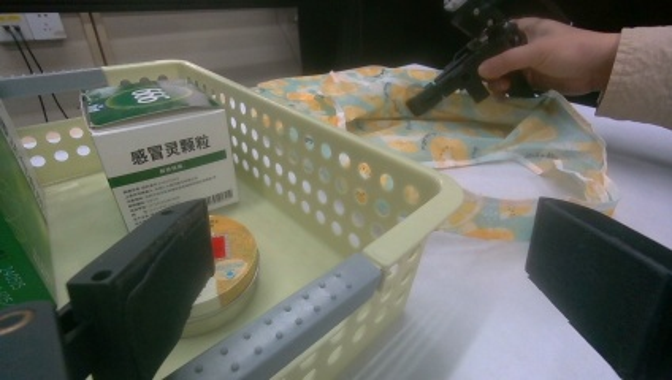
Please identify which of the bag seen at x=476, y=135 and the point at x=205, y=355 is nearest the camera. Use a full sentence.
Of the bag seen at x=476, y=135 and the point at x=205, y=355, the camera is closer to the point at x=205, y=355.
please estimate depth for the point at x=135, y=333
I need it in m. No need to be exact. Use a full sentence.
The z-distance from the camera to the point at x=135, y=333 is 0.06 m.
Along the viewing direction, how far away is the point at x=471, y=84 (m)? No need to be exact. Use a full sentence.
Along the camera's viewing axis, the point at x=471, y=84 is 0.38 m out.
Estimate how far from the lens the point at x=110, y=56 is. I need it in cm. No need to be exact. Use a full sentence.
The distance between the lens and the point at x=110, y=56 is 125 cm.
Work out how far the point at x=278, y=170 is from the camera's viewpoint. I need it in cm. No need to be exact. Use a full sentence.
Along the camera's viewing axis, the point at x=278, y=170 is 24 cm out.
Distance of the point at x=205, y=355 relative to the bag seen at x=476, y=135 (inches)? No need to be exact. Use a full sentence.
Measured point to point, the bag seen at x=476, y=135 and the point at x=205, y=355 are 15 in apart.
